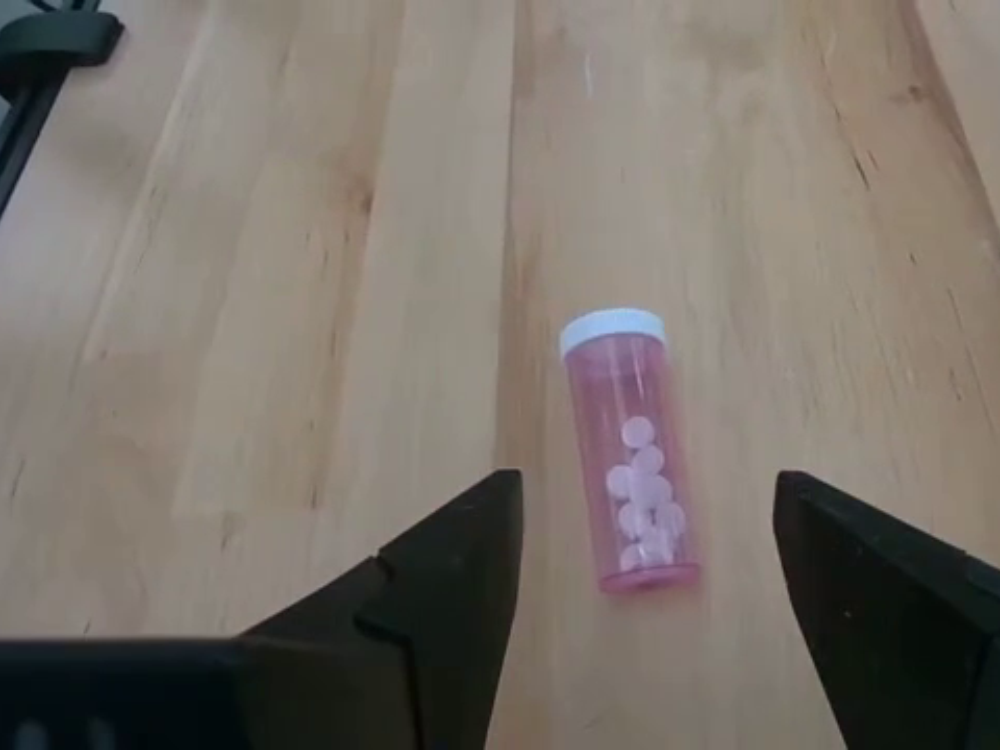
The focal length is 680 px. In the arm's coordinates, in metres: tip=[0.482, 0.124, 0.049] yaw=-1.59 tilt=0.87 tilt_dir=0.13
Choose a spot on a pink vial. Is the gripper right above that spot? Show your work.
Pink vial: pixel (632, 480)
Spot straight below the gripper: (682, 563)
Gap right in the image ≈ -0.010 m
Gap up in the image ≈ 0.020 m
Image right, in the arm's axes = (cos(yaw), sin(yaw)) = (cos(-1.59), sin(-1.59)) = (-0.019, -1.000)
Image up, in the arm's axes = (-sin(yaw), cos(yaw)) = (1.000, -0.019)
Move = gap right × image right + gap up × image up = -0.010 × (-0.019, -1.000) + 0.020 × (1.000, -0.019) = (0.020, 0.010) m
Target = tip + move = (0.482, 0.124) + (0.020, 0.010) = (0.502, 0.134) m
Distance to move = √(0.020² + 0.010²) = 0.022 m
Lined up (within 0.02 m)? 0.022 ≥ 0.02, so no
